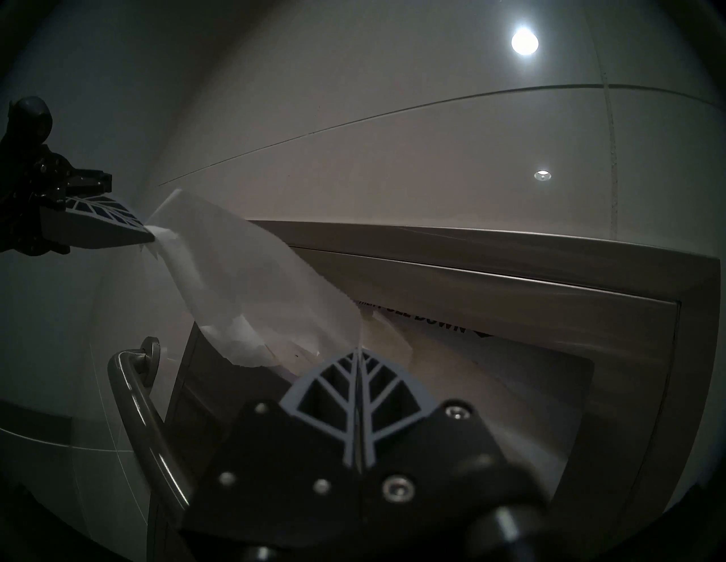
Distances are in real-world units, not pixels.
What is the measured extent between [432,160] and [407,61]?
0.149 metres

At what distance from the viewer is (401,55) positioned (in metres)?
0.270

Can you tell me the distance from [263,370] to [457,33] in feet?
1.224

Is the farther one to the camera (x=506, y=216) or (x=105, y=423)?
(x=105, y=423)

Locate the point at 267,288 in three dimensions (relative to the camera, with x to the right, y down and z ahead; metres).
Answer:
(-0.056, 0.006, 0.168)

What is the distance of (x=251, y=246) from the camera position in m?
0.166

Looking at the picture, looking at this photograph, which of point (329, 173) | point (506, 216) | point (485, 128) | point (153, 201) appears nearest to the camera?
point (506, 216)

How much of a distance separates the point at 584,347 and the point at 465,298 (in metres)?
0.063

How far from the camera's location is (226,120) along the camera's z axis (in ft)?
1.809

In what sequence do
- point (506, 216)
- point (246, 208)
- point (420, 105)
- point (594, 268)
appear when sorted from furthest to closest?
point (246, 208), point (420, 105), point (506, 216), point (594, 268)

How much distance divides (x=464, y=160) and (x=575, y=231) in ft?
0.295

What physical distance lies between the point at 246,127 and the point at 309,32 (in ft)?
0.780

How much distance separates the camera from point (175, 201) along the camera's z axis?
16.9 centimetres

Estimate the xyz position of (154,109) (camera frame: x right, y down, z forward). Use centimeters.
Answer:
(-84.6, -70.1, 96.6)

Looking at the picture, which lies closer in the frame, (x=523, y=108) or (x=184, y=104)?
(x=523, y=108)

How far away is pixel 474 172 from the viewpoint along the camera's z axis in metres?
0.181

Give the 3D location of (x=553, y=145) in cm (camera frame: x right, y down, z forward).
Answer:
(12.2, -8.3, 15.4)

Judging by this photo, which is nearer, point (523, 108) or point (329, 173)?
point (523, 108)

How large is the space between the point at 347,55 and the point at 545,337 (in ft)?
1.344

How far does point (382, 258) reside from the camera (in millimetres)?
197

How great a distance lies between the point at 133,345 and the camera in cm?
48.6

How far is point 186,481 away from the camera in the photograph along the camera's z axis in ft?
0.581

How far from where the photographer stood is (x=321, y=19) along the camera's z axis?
1.506 feet
